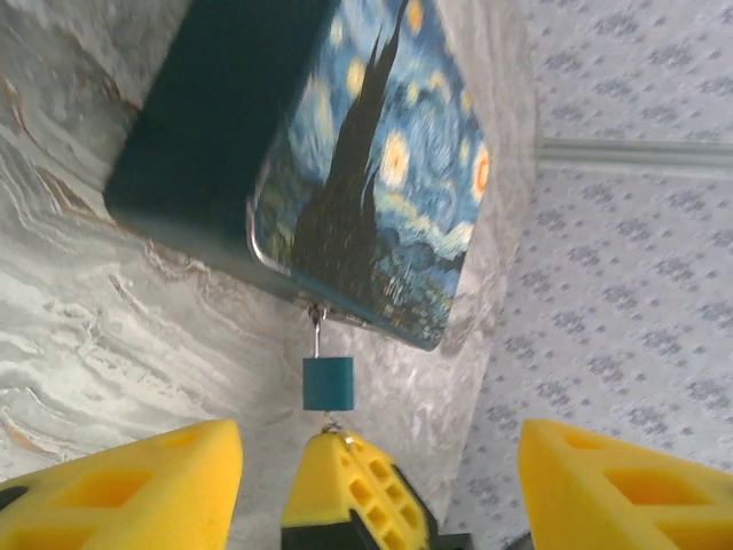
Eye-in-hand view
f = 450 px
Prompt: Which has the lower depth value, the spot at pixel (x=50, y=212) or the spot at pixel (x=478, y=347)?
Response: The spot at pixel (x=50, y=212) is closest.

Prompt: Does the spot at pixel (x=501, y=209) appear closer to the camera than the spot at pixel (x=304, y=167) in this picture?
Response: No

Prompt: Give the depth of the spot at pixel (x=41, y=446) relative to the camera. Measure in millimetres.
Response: About 154 millimeters.

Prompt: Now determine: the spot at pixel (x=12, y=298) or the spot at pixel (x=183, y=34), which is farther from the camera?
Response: the spot at pixel (x=183, y=34)

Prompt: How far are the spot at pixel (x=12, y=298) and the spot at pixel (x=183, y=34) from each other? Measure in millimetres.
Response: Somewhere around 108 millimeters.

